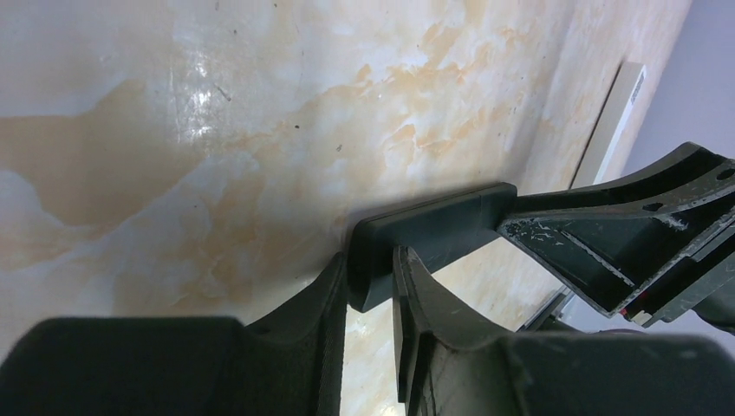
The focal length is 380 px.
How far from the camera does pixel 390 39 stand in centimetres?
12.9

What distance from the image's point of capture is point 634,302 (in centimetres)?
21.0

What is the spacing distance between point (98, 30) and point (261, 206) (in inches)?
2.27

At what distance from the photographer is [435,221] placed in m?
0.18

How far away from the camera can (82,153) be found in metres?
0.08

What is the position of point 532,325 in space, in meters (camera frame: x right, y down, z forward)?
(0.223, 0.165, 0.523)

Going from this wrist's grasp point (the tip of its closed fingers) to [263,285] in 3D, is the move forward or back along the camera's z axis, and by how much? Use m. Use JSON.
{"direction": "back", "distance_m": 0.023}

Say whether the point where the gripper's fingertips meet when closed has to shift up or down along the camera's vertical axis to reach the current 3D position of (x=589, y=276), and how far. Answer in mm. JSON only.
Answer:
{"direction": "down", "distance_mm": 21}

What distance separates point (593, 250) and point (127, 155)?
22.5cm

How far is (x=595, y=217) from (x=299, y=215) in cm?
16.5

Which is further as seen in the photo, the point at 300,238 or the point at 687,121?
the point at 687,121

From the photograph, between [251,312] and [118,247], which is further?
[251,312]

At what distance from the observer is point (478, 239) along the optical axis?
22.3 cm

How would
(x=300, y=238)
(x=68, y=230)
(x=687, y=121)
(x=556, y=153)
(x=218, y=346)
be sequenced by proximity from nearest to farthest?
(x=218, y=346), (x=68, y=230), (x=300, y=238), (x=556, y=153), (x=687, y=121)

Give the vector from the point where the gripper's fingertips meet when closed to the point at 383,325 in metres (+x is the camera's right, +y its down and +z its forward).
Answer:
(0.005, 0.044, 0.052)

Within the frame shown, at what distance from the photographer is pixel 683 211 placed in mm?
186

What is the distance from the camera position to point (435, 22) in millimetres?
143

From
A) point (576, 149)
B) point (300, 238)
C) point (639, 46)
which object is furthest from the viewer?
point (639, 46)

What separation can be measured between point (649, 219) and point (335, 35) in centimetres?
18.4

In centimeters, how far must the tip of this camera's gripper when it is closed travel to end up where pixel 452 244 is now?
6.5

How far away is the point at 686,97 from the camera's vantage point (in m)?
0.64

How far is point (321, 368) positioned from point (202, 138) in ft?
0.20

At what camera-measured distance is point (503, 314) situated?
0.39 metres

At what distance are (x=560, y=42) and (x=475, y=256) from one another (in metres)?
0.15

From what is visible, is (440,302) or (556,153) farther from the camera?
(556,153)

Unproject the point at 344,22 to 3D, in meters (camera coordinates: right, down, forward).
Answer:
(-0.009, -0.056, 0.112)

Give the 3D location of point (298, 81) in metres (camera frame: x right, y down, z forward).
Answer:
(-0.022, -0.037, 0.108)
